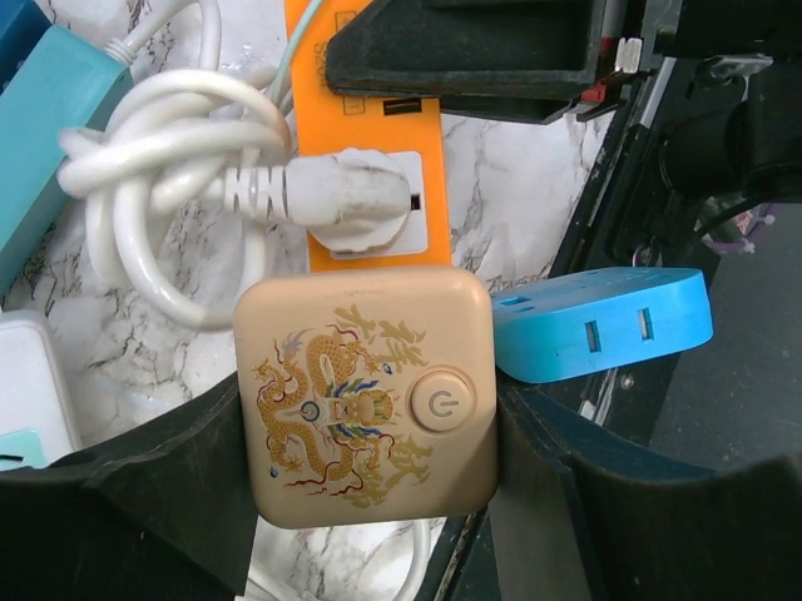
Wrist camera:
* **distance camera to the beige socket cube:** 103 mm.
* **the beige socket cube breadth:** 54 mm.
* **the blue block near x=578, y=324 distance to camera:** 110 mm.
